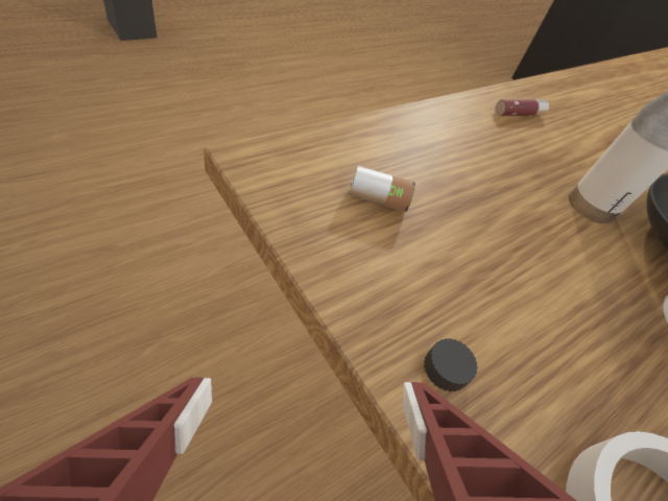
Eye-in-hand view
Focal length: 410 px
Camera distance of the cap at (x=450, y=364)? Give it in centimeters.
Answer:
25.5
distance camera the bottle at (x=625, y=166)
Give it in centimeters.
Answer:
35.3
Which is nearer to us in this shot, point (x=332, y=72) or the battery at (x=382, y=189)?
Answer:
battery at (x=382, y=189)
